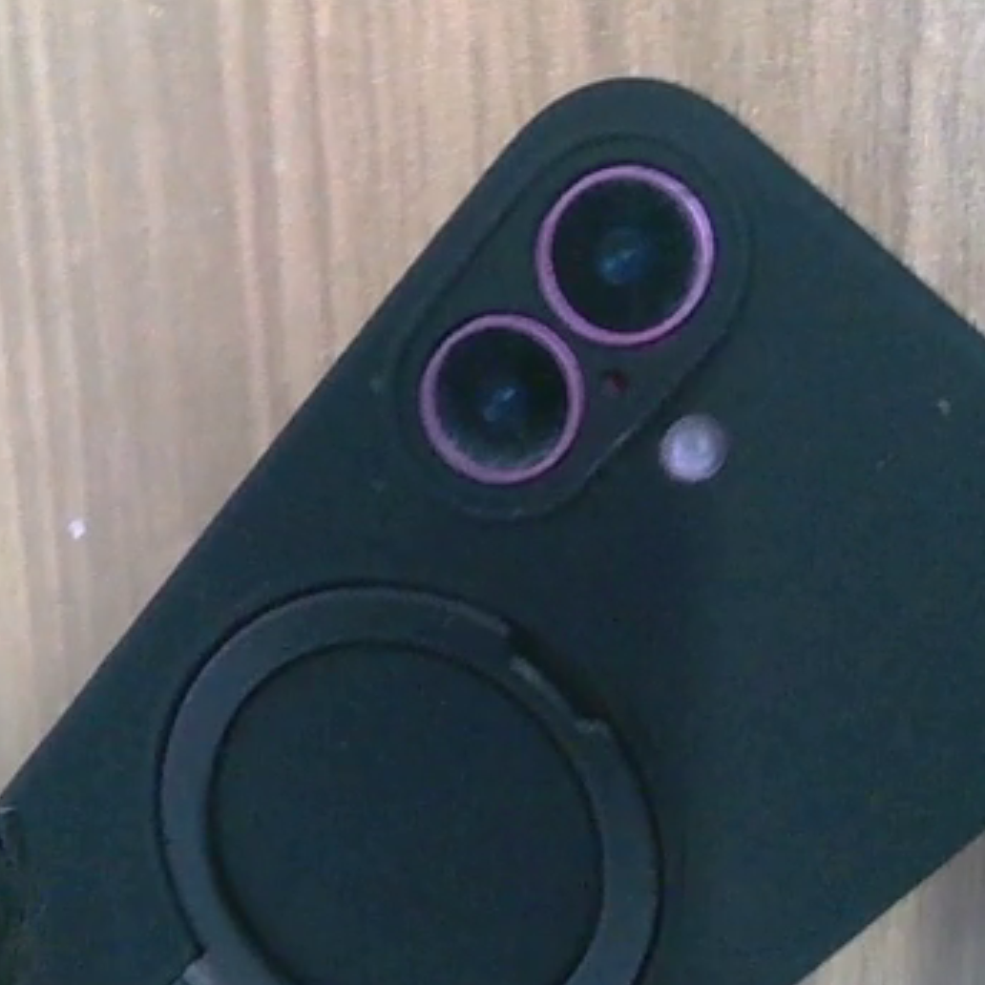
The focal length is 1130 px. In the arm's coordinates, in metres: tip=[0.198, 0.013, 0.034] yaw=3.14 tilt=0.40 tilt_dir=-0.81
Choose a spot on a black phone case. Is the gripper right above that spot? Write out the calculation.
Black phone case: at (820, 654)
Going straight down, the gripper lands at: (590, 807)
Gap right in the image ~ 0.022 m
Gap up in the image ~ 0.017 m
Image right, in the arm's axes = (cos(yaw), sin(yaw)) = (cos(3.14), sin(3.14)) = (-1.000, 0.002)
Image up, in the arm's axes = (-sin(yaw), cos(yaw)) = (-0.002, -1.000)
Move = gap right * image right + gap up * image up = 0.022 * (-1.000, 0.002) + 0.017 * (-0.002, -1.000) = (-0.022, -0.017) m
Goal = tip + move = (0.198, 0.013) + (-0.022, -0.017) = (0.176, -0.004) m
Length of the move = sqrt((-0.022)**2 + (-0.017)**2) = 0.028 m
Lined up (within 0.02 m)? 0.028 >= 0.02, so no
